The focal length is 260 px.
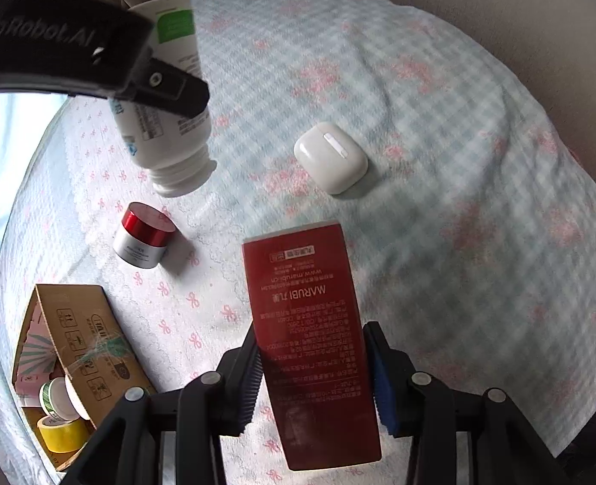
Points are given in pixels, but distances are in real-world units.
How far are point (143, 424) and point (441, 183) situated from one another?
0.729 feet

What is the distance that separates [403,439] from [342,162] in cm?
22.5

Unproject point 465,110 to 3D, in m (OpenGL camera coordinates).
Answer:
(0.147, 0.123, -0.179)

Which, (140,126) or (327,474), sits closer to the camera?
(140,126)

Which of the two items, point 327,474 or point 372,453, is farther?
point 327,474

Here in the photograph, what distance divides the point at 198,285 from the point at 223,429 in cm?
17.9

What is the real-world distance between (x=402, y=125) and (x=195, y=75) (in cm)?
16.5

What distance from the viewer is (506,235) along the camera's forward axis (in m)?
0.16

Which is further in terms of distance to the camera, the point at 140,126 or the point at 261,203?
the point at 261,203

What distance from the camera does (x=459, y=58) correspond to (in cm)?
18.6

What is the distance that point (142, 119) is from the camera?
0.291 ft

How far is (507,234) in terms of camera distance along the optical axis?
0.521 ft

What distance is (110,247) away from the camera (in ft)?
0.84

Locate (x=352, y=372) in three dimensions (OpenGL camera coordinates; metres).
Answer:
(0.019, -0.046, -0.084)

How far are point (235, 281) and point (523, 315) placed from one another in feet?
0.80

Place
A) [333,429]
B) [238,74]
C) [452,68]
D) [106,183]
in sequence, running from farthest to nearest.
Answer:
1. [106,183]
2. [238,74]
3. [452,68]
4. [333,429]

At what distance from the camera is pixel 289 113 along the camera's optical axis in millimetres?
219

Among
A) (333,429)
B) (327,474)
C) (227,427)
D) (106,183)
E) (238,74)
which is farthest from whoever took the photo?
(106,183)

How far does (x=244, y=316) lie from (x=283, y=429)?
133 millimetres

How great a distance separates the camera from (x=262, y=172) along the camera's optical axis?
0.22 meters

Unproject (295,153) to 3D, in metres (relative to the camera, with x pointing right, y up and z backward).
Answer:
(-0.003, 0.073, -0.206)

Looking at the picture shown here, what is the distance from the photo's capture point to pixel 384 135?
195 millimetres

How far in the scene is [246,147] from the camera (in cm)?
22.6
